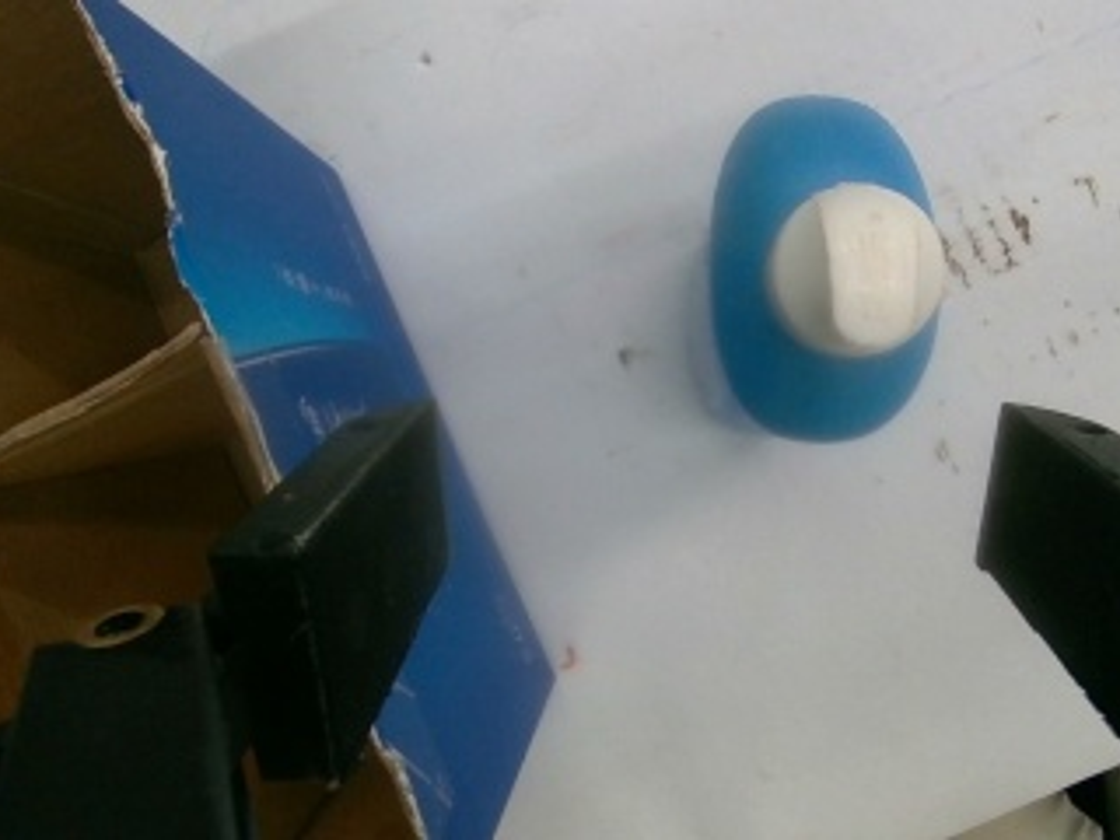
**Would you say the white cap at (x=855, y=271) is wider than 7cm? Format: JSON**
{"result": false}

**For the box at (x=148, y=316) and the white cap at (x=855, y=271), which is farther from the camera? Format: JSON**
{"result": "box"}

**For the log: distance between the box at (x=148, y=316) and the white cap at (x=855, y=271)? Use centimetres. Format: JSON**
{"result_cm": 30.9}

